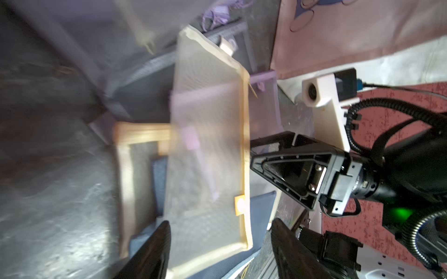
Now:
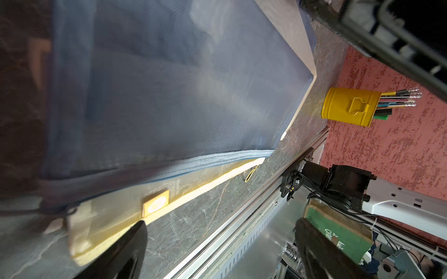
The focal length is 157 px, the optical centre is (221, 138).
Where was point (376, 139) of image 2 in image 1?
hidden
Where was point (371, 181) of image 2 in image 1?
[358, 248]
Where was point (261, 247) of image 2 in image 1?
out of view
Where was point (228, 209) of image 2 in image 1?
out of view
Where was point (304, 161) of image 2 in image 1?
[300, 229]
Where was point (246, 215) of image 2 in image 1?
out of view
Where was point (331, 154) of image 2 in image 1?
hidden
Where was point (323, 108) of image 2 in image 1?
hidden
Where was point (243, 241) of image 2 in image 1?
out of view
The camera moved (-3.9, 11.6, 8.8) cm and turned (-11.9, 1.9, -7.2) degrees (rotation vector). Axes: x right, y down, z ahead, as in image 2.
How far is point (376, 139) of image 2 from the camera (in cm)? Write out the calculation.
In image 1: hidden, so can't triangulate
Depth ≈ 55.2 cm
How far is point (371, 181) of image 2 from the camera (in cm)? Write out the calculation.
In image 1: (358, 248)
Lens distortion: small, but non-square pixels can throw off triangulation
Depth ≈ 32.5 cm
